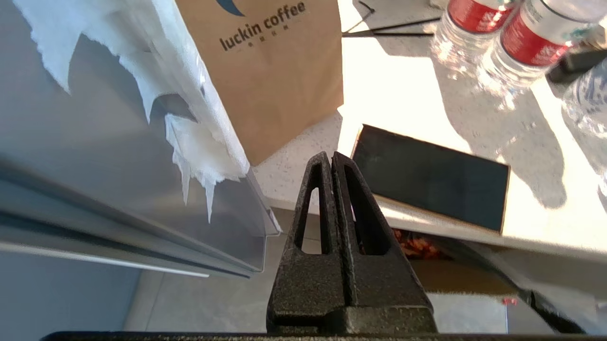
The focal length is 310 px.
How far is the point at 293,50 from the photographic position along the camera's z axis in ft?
0.831

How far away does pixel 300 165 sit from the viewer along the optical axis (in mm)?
345

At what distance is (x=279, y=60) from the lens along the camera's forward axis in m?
0.250

